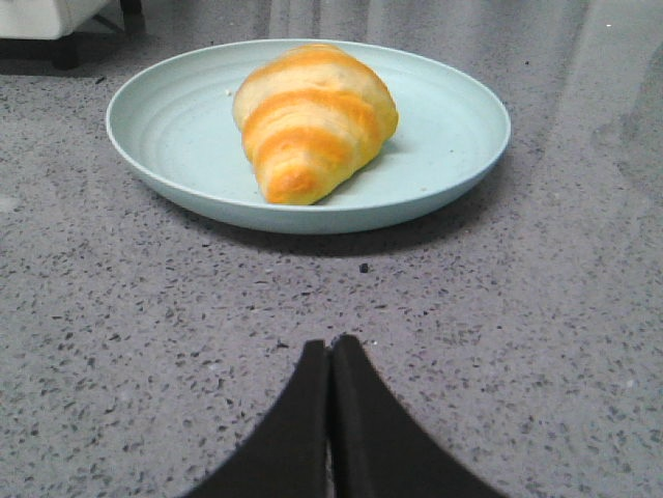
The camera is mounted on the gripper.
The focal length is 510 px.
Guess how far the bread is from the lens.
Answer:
About 22.6 cm from the camera.
